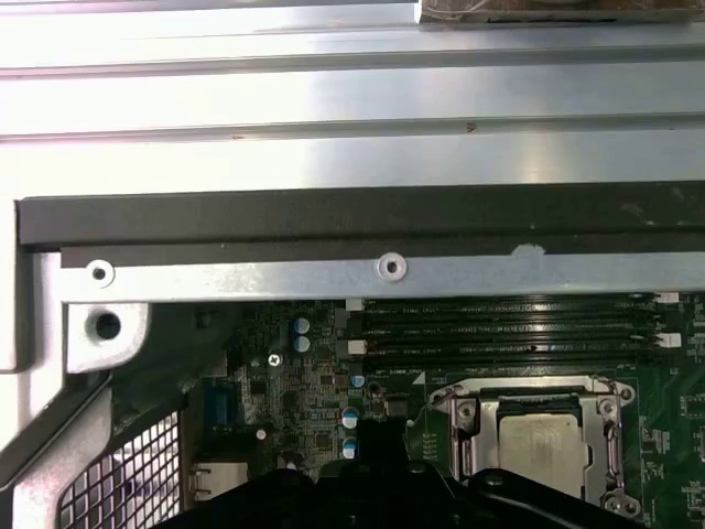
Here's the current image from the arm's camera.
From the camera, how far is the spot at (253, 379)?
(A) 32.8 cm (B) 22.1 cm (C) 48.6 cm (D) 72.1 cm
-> B
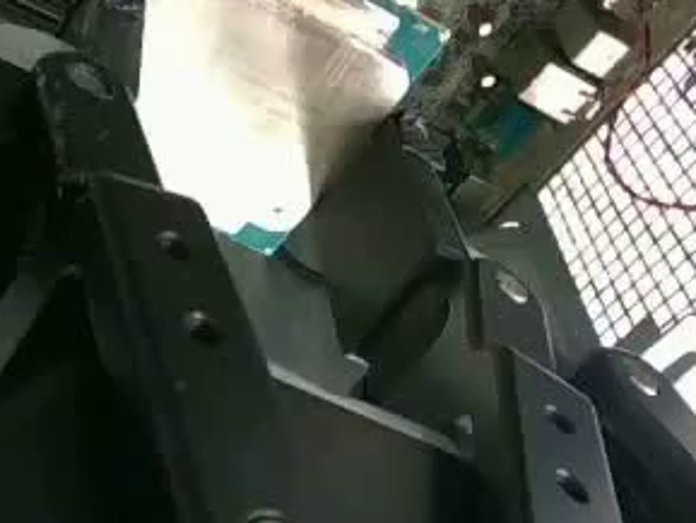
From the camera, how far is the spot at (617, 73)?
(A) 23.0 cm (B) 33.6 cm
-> B
